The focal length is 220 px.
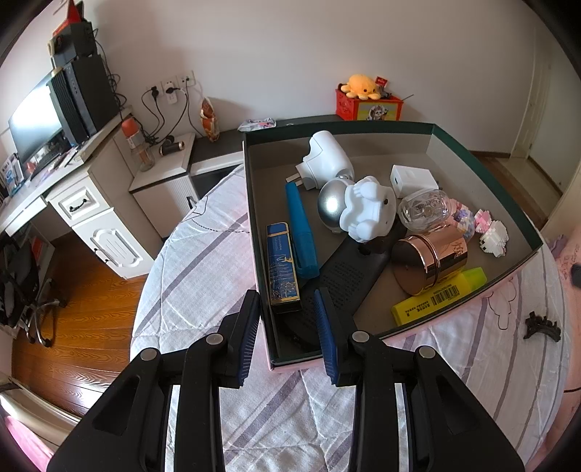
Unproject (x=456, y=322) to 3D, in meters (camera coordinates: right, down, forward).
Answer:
(0.148, 0.072, 0.141)

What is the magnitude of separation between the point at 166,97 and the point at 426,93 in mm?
1618

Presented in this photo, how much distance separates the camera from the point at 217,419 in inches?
1.87

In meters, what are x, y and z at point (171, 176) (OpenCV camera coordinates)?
(-0.473, -0.261, 0.822)

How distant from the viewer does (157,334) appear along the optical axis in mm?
155

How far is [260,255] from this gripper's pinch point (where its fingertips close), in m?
0.03

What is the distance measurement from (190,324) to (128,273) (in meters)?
1.13

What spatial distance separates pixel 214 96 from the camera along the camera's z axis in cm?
92.7

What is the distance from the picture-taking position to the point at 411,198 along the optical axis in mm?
172

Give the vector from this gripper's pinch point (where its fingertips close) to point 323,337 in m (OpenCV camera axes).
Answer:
(0.017, 0.009, -0.040)

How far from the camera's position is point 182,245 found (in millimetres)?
213

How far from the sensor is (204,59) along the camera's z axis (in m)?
0.76

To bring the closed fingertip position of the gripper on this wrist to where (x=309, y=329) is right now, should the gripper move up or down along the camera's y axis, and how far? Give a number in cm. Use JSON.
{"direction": "down", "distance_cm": 2.7}

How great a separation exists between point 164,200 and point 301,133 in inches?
34.07

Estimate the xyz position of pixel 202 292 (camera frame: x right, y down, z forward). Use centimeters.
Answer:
(-7.1, 4.6, 17.7)

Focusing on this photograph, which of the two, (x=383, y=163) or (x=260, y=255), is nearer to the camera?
(x=260, y=255)

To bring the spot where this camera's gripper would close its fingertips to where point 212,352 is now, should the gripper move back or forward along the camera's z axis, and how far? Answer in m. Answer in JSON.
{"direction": "back", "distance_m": 0.060}

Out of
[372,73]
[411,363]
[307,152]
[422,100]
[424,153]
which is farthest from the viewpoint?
[422,100]

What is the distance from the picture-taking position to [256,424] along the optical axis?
11.2 cm

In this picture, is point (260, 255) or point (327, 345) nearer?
point (327, 345)

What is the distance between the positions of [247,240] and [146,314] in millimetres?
120

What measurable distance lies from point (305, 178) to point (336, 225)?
6.6 cm

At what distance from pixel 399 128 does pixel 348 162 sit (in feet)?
0.44

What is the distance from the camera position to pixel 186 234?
222 mm

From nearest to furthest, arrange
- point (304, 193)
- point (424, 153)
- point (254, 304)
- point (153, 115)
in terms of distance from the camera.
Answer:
point (254, 304) < point (304, 193) < point (424, 153) < point (153, 115)

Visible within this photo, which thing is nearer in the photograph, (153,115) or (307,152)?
(307,152)

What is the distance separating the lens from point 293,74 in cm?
92.5
